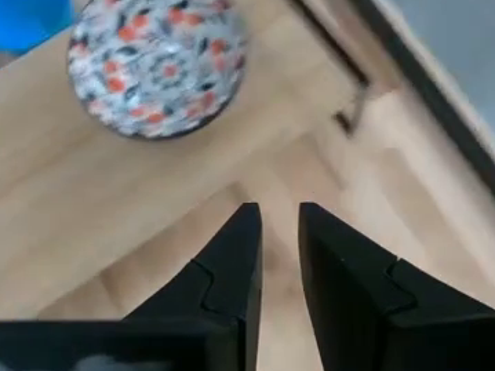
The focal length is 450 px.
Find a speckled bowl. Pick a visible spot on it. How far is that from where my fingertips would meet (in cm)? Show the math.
Where the fingertips would meet: pixel (289, 229), depth ~ 10.9 cm
Speckled bowl: pixel (157, 50), depth ~ 34.3 cm
Forward = object depth - fingertip depth = 34.3 - 10.9 = 23.4 cm
Right of the fingertips ~ -7.8 cm
Down from the fingertips ~ -9.7 cm
Distance = sqrt(forward**2 + right**2 + down**2) = sqrt(23.4**2 + (-7.8)**2 + (-9.7)**2) = 26.5 cm
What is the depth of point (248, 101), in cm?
36.7
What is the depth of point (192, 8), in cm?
32.7
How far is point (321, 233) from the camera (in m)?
0.089
